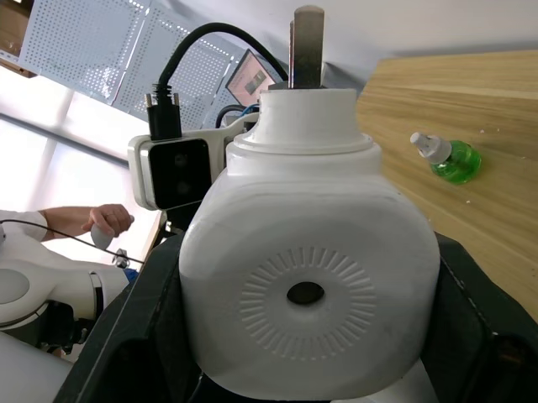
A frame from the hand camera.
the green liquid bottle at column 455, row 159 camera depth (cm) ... 34.7
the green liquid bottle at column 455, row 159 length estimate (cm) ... 6.4
